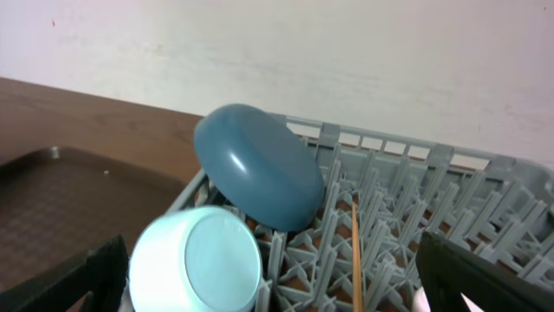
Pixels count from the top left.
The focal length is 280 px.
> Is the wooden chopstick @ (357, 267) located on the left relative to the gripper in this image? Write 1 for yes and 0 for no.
0
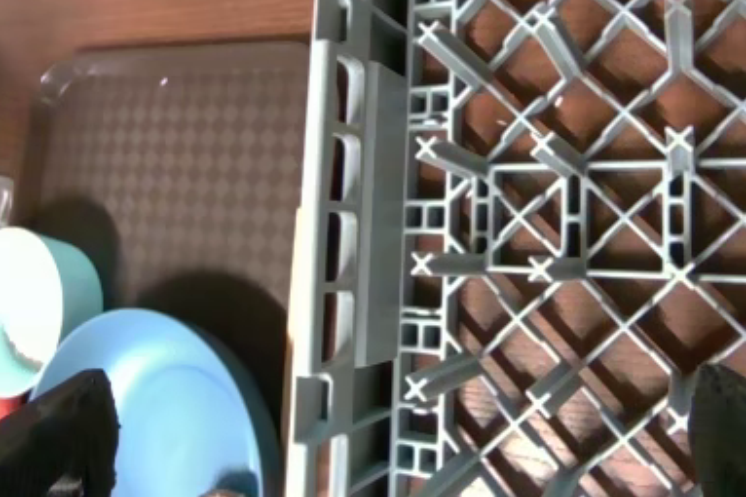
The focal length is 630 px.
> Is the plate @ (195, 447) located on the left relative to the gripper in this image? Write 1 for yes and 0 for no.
1
